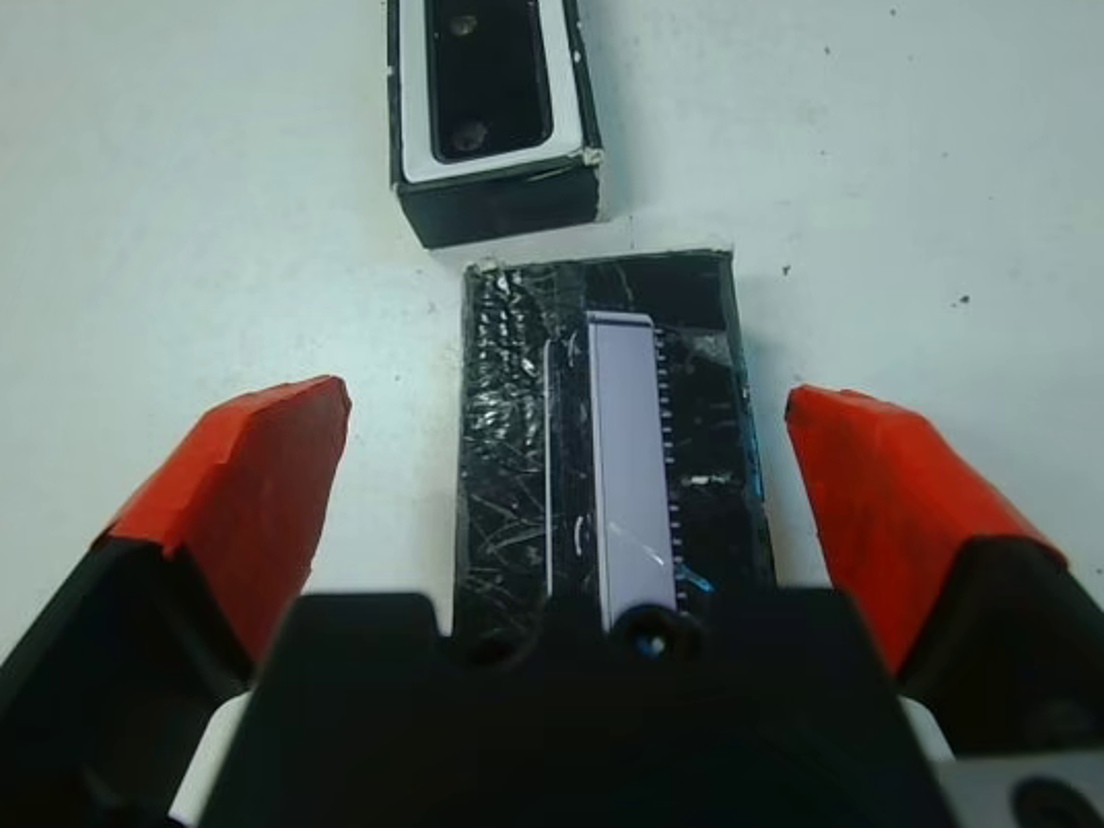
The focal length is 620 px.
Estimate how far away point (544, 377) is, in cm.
11.6
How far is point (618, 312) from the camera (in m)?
0.12
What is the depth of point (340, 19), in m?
0.20
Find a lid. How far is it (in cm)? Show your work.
Location: (606, 433)
Opposite edges: (460, 456), (754, 437)
Span in the image = √((754 - 460)² + (456 - 437)²) = 295 px
True span ≈ 5.3 cm
Distance from the camera = focal length × true span / span in the image = 620 × 5.3 / 295 = 11.1 cm
